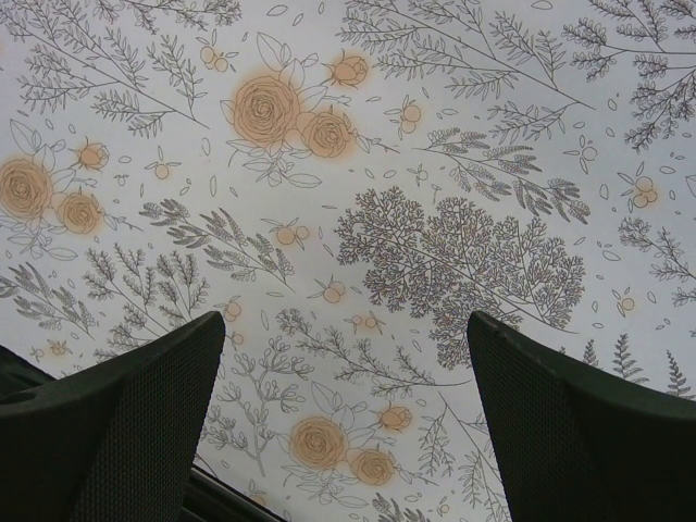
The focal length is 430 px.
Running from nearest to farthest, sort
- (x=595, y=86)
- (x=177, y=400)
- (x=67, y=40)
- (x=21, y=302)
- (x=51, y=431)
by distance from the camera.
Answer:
1. (x=51, y=431)
2. (x=177, y=400)
3. (x=595, y=86)
4. (x=67, y=40)
5. (x=21, y=302)

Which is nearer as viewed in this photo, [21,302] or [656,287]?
[656,287]

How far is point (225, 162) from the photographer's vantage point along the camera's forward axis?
0.27m

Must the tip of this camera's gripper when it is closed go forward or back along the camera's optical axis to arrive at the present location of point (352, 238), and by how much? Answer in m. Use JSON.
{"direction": "forward", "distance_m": 0.118}

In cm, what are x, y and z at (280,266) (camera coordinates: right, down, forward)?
(-4.4, 0.1, 27.3)

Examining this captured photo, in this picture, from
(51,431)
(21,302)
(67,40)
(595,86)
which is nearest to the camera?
(51,431)

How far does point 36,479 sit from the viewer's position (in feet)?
0.20

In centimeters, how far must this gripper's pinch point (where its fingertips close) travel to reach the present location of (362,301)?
12.4

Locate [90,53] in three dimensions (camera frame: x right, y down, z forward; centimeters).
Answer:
(-16.1, -13.2, 26.3)

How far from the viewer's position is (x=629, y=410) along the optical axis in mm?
66

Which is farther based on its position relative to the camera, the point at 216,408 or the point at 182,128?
the point at 216,408

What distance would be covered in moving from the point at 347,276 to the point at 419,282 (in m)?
0.04

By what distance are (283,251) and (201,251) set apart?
5.4 centimetres

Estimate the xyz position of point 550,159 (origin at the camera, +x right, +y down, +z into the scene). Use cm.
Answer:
(11.9, -6.3, 25.0)

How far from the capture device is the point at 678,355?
10.23 inches

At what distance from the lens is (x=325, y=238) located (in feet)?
0.88

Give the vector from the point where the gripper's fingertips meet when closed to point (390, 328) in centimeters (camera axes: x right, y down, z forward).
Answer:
(2.9, 2.1, 12.4)

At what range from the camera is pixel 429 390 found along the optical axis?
27.7cm

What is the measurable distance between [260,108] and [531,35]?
16.3 centimetres

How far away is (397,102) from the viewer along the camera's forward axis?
253mm

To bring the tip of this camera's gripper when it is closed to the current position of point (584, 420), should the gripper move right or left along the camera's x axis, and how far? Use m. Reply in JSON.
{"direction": "right", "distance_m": 0.043}

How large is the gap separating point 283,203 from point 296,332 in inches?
3.27

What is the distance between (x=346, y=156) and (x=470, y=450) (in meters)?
0.21

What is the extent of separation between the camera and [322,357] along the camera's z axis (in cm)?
28.0

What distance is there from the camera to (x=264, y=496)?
299 millimetres

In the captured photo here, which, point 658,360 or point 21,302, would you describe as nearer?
point 658,360
